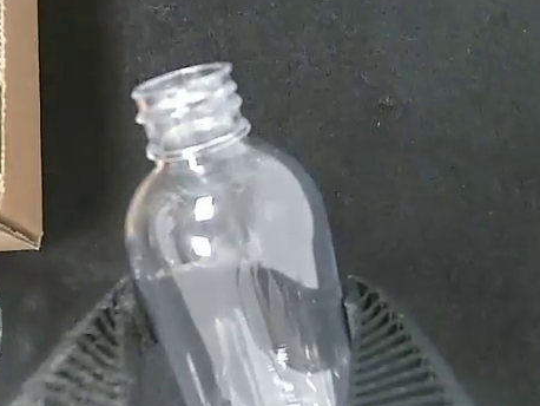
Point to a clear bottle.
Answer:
(226, 243)

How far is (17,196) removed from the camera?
16.9 centimetres

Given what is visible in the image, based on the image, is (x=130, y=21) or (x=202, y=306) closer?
(x=202, y=306)

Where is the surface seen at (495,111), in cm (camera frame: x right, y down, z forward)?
(9.7, -3.9, 23.4)

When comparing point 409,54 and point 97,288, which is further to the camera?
point 409,54

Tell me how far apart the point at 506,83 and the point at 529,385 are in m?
0.126

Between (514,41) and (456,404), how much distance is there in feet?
0.658

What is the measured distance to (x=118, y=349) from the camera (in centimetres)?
10.5

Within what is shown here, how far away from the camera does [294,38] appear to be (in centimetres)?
23.3

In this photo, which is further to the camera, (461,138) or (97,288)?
(461,138)

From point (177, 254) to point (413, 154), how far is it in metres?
0.140

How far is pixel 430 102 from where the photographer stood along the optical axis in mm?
232

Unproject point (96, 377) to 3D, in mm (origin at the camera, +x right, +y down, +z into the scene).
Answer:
(-32, 32, 97)

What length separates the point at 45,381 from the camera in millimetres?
92

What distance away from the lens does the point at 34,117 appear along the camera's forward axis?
198mm

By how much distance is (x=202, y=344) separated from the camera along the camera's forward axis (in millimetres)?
116

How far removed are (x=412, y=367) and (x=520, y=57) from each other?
191 mm

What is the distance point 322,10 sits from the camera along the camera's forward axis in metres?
0.237
